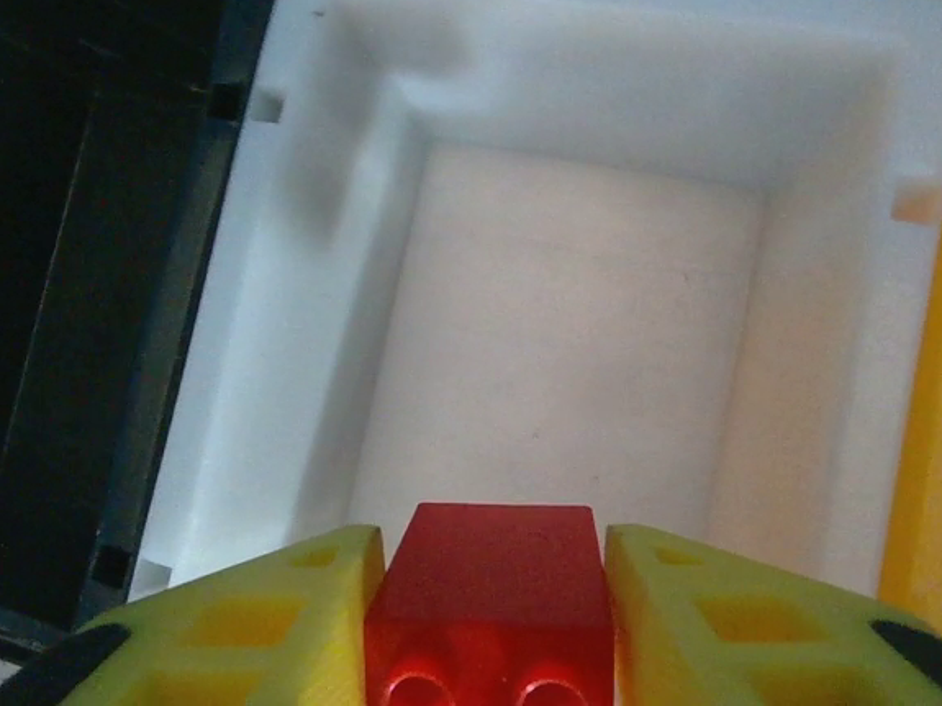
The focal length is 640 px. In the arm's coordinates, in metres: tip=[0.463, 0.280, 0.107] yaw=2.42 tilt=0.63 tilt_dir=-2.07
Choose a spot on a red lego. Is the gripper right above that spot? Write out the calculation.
Red lego: at (490, 615)
Where the gripper would land: (493, 557)
Error right in the picture ≈ 0.003 m
Error up in the picture ≈ -0.003 m
Picture right, in the arm's axes = (cos(yaw), sin(yaw)) = (cos(2.42), sin(2.42)) = (-0.751, 0.661)
Picture up, in the arm's axes = (-sin(yaw), cos(yaw)) = (-0.661, -0.751)
Move = error right × picture right + error up × picture up = 0.003 × (-0.751, 0.661) + (-0.003) × (-0.661, -0.751) = (0.000, 0.004) m
New position = tip + move = (0.463, 0.280) + (0.000, 0.004) = (0.463, 0.284) m
Length of the move = √(0.000² + 0.004²) = 0.004 m
Lined up (within 0.02 m)? 0.004 < 0.02, so yes
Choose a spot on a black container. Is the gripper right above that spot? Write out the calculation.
Black container: at (108, 38)
Where the gripper would land: (493, 557)
Error right in the picture ≈ -0.108 m
Error up in the picture ≈ 0.120 m
Picture right, in the arm's axes = (cos(yaw), sin(yaw)) = (cos(2.42), sin(2.42)) = (-0.751, 0.661)
Picture up, in the arm's axes = (-sin(yaw), cos(yaw)) = (-0.661, -0.751)
Move = error right × picture right + error up × picture up = -0.108 × (-0.751, 0.661) + 0.120 × (-0.661, -0.751) = (0.002, -0.162) m
New position = tip + move = (0.463, 0.280) + (0.002, -0.162) = (0.465, 0.118) m
Length of the move = √(0.002² + (-0.162)²) = 0.162 m
Lined up (within 0.02 m)? 0.162 ≥ 0.02, so no
